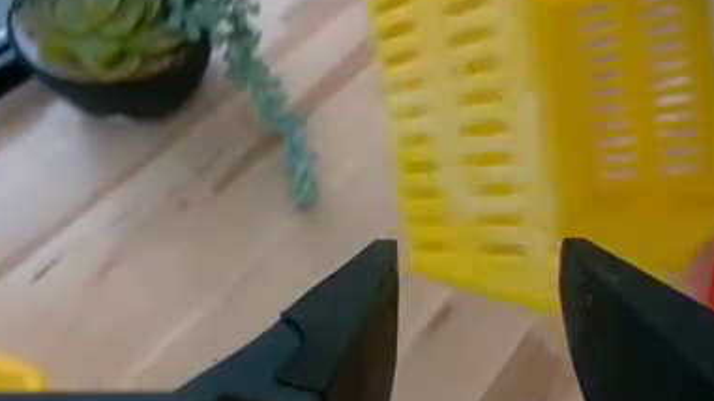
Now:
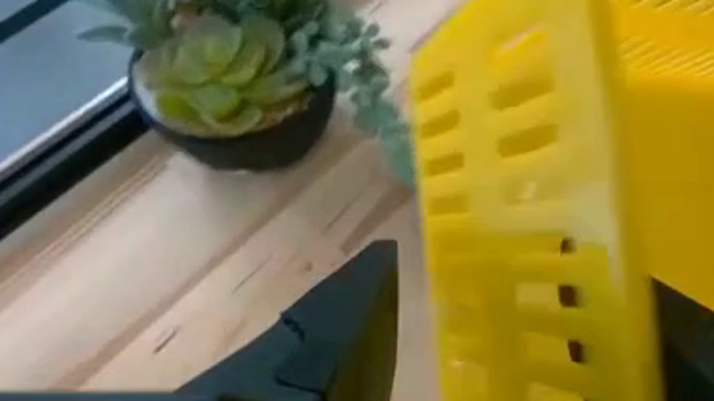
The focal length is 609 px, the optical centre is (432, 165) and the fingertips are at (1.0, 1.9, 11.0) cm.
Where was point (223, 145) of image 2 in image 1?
[104, 93]
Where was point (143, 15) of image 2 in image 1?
out of view
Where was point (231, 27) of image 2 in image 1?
out of view
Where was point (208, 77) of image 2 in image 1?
[90, 27]
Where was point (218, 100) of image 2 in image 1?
[99, 47]
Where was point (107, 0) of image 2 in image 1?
out of view
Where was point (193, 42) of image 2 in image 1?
out of view
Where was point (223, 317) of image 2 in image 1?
[101, 248]
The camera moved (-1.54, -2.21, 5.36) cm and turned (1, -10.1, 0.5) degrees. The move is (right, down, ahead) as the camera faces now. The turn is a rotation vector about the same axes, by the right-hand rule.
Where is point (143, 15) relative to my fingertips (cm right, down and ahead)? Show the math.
In image 1: out of view, so can't triangulate
Estimated depth ~ 26.9 cm
Right of the camera = (x - centre x) * depth / focal length = (143 - 432) * 26.9 / 609 = -12.8 cm
Down from the camera = (y - centre y) * depth / focal length = (15 - 165) * 26.9 / 609 = -6.6 cm
Offset = (right, down, depth) - fingertips = (-12.8, -6.6, 26.9) - (1.0, 1.9, 11.0) = (-13.8, -8.5, 15.9) cm
Would closing now pinch that exact spot? no
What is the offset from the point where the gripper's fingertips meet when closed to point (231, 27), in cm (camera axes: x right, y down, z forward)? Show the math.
In image 1: out of view, so can't triangulate
Estimated depth ~ 26.9 cm
Right of the camera = (x - centre x) * depth / focal length = (231 - 432) * 26.9 / 609 = -8.9 cm
Down from the camera = (y - centre y) * depth / focal length = (27 - 165) * 26.9 / 609 = -6.1 cm
Offset = (right, down, depth) - fingertips = (-8.9, -6.1, 26.9) - (1.0, 1.9, 11.0) = (-9.9, -8.0, 15.9) cm
Would closing now pinch that exact spot? no
